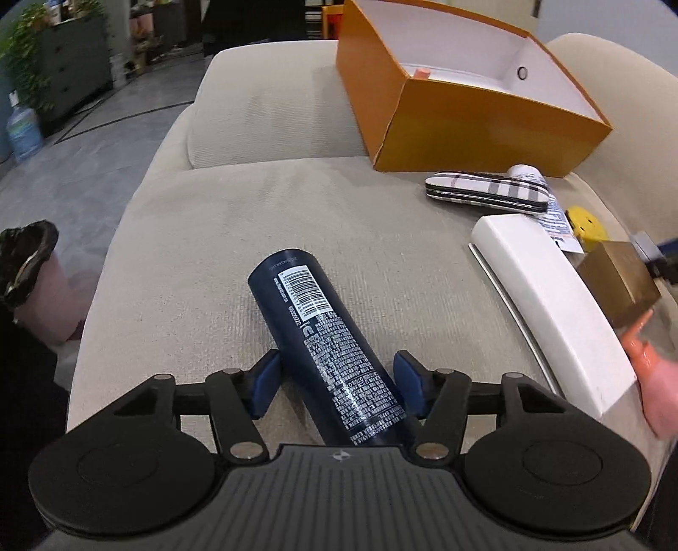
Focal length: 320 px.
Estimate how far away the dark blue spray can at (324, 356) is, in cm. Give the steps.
Actual span ≈ 3.4 cm
Edge pixels: (290, 376), (363, 335)
Apparent span = √((363 - 290)² + (376 - 335)²) = 84 px
Depth = focal length · actual span / apparent span = 320 · 3.4 / 84 = 13.0 cm
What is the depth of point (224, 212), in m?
0.24
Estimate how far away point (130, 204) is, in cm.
27.3
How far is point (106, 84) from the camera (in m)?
2.09
